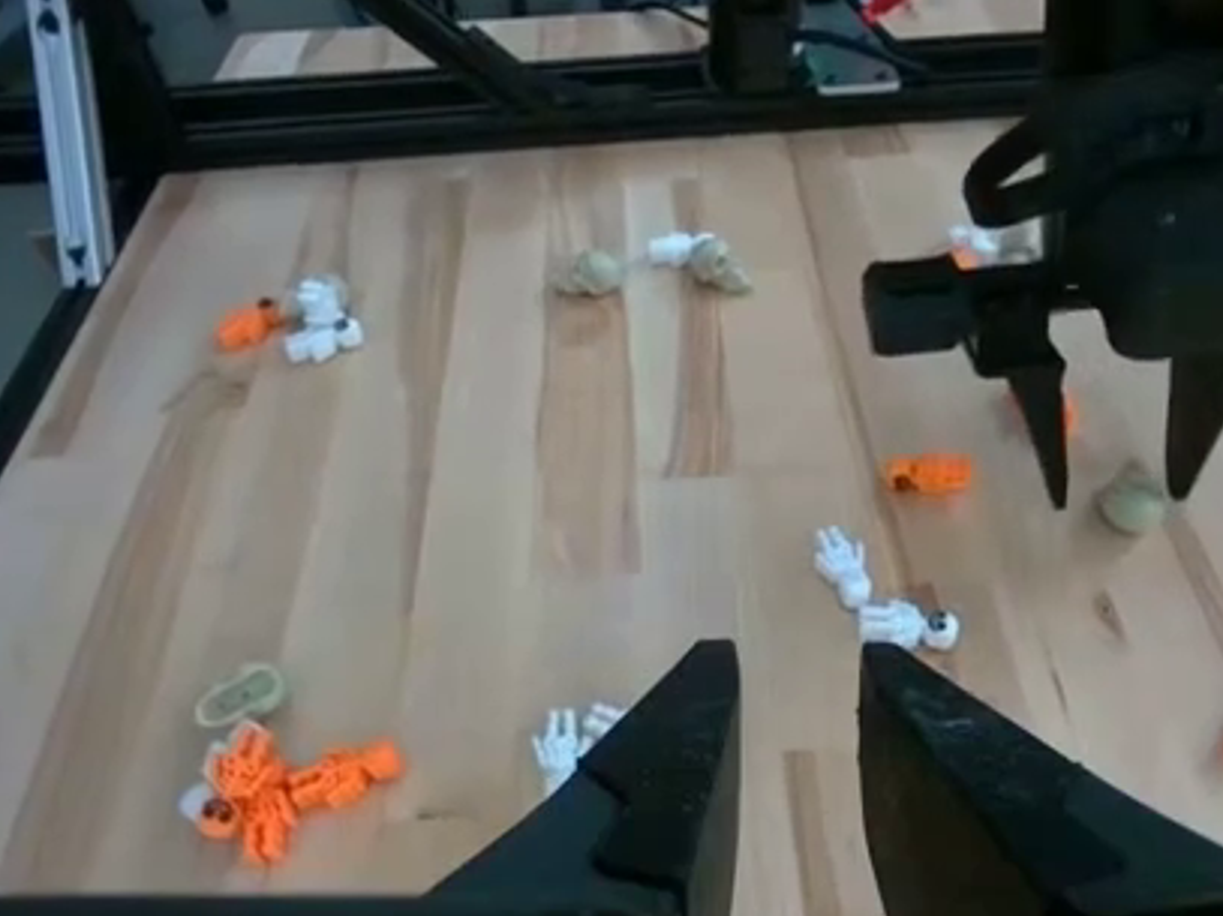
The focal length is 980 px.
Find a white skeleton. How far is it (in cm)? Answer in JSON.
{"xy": [326, 331], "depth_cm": 46.3}
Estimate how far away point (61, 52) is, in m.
0.494
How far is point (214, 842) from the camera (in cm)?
30.9
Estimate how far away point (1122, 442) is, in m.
0.416
